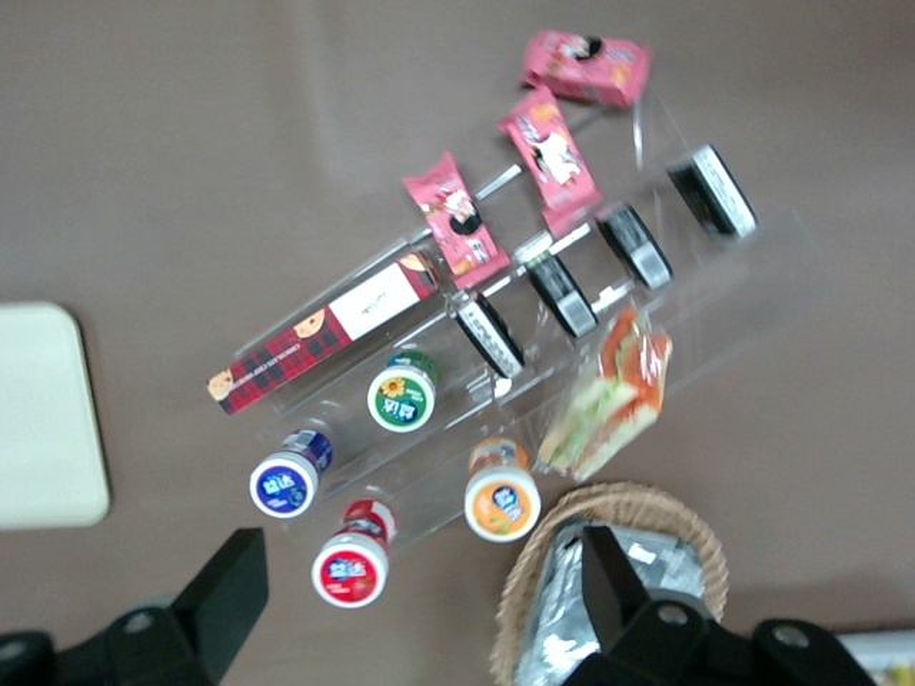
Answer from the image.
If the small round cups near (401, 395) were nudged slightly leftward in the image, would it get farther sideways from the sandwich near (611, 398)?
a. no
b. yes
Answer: b. yes
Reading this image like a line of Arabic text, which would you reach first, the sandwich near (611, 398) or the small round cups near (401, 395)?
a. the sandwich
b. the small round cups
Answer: a. the sandwich
